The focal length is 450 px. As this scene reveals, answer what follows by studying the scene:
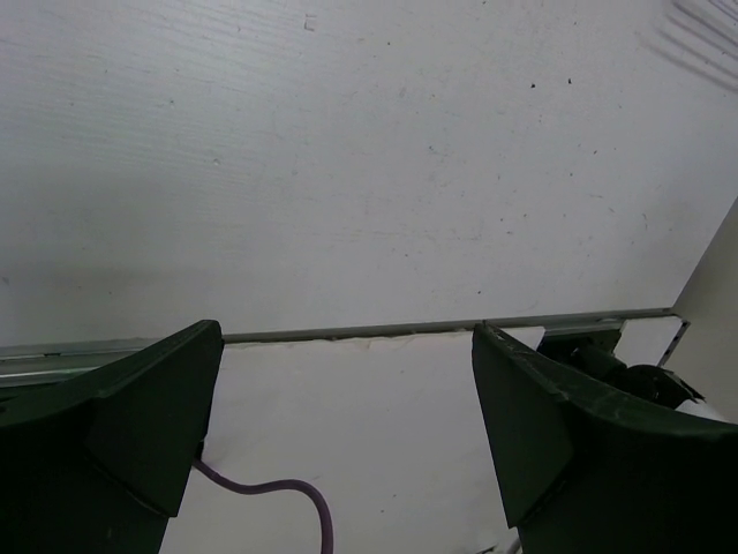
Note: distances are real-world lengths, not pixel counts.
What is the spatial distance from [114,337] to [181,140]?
14.3cm

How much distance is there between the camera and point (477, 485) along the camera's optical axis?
689 mm

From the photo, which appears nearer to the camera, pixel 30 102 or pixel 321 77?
pixel 30 102

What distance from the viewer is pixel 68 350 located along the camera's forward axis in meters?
0.299

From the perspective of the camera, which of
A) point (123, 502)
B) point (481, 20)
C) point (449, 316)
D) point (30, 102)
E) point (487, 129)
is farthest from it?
point (449, 316)

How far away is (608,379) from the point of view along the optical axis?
1.874 feet

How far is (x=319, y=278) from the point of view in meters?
0.371

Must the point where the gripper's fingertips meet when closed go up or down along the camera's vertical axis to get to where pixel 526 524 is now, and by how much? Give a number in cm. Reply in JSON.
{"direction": "down", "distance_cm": 3.8}

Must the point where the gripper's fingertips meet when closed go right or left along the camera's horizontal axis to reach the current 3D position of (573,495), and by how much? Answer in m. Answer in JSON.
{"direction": "right", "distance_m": 0.042}

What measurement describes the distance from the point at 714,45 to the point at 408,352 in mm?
464

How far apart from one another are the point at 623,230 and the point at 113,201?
0.560 metres

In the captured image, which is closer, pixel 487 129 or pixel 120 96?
pixel 120 96

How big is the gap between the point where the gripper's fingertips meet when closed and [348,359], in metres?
0.281

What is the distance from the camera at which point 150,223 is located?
0.287 metres

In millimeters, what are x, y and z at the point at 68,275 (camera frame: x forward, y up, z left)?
(277, 4, 180)

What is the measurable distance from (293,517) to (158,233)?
36.4 centimetres

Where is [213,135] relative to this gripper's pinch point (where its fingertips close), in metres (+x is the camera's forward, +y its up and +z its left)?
(0.131, 0.107, 0.086)

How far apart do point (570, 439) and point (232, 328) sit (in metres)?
0.306

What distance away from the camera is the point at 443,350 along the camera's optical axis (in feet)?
1.597

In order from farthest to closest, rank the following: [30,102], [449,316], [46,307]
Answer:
[449,316] → [46,307] → [30,102]

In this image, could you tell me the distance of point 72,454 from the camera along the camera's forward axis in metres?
0.075

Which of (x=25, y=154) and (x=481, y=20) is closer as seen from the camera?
(x=25, y=154)

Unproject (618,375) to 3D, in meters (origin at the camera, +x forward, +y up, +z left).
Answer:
(0.563, -0.118, -0.324)

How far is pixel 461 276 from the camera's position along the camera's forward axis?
45.4 centimetres

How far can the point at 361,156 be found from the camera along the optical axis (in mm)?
337

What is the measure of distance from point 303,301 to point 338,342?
0.058 metres

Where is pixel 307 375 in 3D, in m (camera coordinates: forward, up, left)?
(0.409, -0.085, 0.048)
